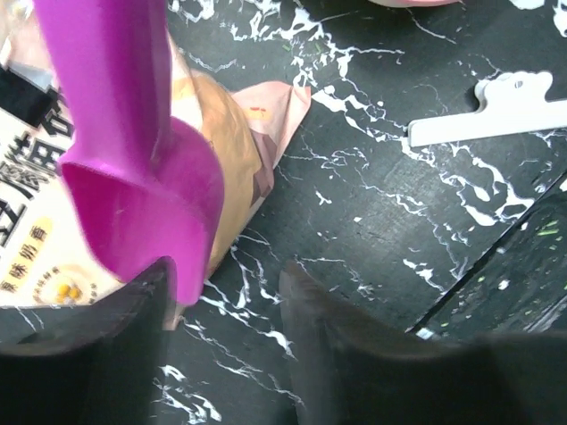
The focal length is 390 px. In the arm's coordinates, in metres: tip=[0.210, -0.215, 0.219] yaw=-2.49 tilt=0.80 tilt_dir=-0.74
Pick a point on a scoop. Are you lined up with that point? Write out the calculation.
Scoop: pixel (129, 152)
Going straight down, the gripper lands at: (270, 216)
Error right in the image ~ -0.017 m
Error up in the image ~ 0.039 m
Image right, in the arm's axes = (cos(yaw), sin(yaw)) = (cos(-2.49), sin(-2.49)) = (-0.795, -0.606)
Image up, in the arm's axes = (-sin(yaw), cos(yaw)) = (0.606, -0.795)
Move = error right * image right + error up * image up = -0.017 * (-0.795, -0.606) + 0.039 * (0.606, -0.795) = (0.037, -0.021) m
Goal = tip + move = (0.210, -0.215) + (0.037, -0.021) = (0.247, -0.236) m
Length of the move = sqrt(0.037**2 + (-0.021)**2) = 0.043 m
Lined up (within 0.02 m)? 0.043 >= 0.02, so no
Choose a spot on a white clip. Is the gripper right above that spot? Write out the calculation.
White clip: pixel (521, 103)
Going straight down, the gripper lands at: (270, 216)
Error right in the image ~ 0.191 m
Error up in the image ~ 0.092 m
Image right, in the arm's axes = (cos(yaw), sin(yaw)) = (cos(-2.49), sin(-2.49)) = (-0.795, -0.606)
Image up, in the arm's axes = (-sin(yaw), cos(yaw)) = (0.606, -0.795)
Move = error right * image right + error up * image up = 0.191 * (-0.795, -0.606) + 0.092 * (0.606, -0.795) = (-0.096, -0.189) m
Goal = tip + move = (0.210, -0.215) + (-0.096, -0.189) = (0.114, -0.404) m
Length of the move = sqrt((-0.096)**2 + (-0.189)**2) = 0.212 m
Lined up (within 0.02 m)? 0.212 >= 0.02, so no
